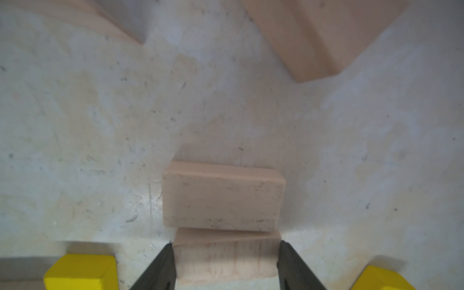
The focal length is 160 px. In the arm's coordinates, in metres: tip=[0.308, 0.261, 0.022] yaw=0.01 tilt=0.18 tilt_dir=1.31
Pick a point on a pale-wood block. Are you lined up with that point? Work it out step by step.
Pale-wood block: pixel (226, 261)
Going straight down, the gripper lands at: (230, 242)
Offset right in the image: about -0.003 m
Offset up in the image: about -0.002 m
Image right, in the arm's axes = (cos(yaw), sin(yaw)) = (cos(0.01), sin(0.01)) = (1.000, 0.010)
Image up, in the arm's axes = (-sin(yaw), cos(yaw)) = (-0.010, 1.000)
Move = offset right * image right + offset up * image up = -0.003 * (1.000, 0.010) + (-0.002) * (-0.010, 1.000) = (-0.003, -0.002) m
Target = tip + move = (0.308, 0.261) + (-0.003, -0.002) = (0.305, 0.259) m
Distance to move = sqrt((-0.003)^2 + (-0.002)^2) = 0.004 m
Lined up (within 0.02 m)? 0.004 < 0.02, so yes
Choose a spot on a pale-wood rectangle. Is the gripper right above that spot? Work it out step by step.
Pale-wood rectangle: pixel (223, 198)
Going straight down, the gripper lands at: (230, 242)
Offset right in the image: about -0.004 m
Offset up in the image: about 0.032 m
Image right, in the arm's axes = (cos(yaw), sin(yaw)) = (cos(0.01), sin(0.01)) = (1.000, 0.010)
Image up, in the arm's axes = (-sin(yaw), cos(yaw)) = (-0.010, 1.000)
Move = offset right * image right + offset up * image up = -0.004 * (1.000, 0.010) + 0.032 * (-0.010, 1.000) = (-0.004, 0.032) m
Target = tip + move = (0.308, 0.261) + (-0.004, 0.032) = (0.304, 0.293) m
Distance to move = sqrt((-0.004)^2 + 0.032^2) = 0.032 m
Lined up (within 0.02 m)? 0.032 >= 0.02, so no
